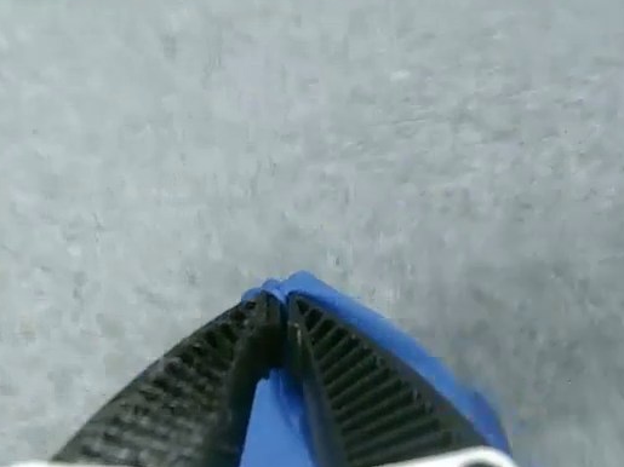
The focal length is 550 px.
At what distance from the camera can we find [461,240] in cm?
33.5

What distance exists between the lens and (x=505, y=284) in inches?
12.67

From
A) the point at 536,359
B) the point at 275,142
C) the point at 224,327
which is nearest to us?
the point at 224,327

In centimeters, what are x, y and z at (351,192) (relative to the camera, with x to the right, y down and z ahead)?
(2.6, -2.7, 35.8)

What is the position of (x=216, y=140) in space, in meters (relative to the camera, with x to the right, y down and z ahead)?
(-0.068, -0.066, 0.390)

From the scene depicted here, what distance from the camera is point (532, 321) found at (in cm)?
31.3

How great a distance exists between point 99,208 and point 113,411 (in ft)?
1.050

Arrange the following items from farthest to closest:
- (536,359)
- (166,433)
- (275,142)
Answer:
(275,142), (536,359), (166,433)

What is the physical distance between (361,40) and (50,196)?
252 millimetres

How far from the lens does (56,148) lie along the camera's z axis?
410mm

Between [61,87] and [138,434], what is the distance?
409 millimetres

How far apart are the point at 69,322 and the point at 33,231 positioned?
76mm

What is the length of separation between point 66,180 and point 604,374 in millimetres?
367

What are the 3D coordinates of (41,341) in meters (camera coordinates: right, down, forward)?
(-0.175, 0.070, 0.360)

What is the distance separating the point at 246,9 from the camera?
1.405 ft

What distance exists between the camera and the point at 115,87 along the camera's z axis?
16.58 inches

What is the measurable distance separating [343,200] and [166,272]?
125 millimetres

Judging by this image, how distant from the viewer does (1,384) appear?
1.165 feet

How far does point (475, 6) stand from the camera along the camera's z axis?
1.283 feet

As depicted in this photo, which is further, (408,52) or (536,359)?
(408,52)

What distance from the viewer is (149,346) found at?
34.6 cm

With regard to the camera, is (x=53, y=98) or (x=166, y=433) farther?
(x=53, y=98)

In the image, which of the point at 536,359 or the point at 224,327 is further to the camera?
the point at 536,359
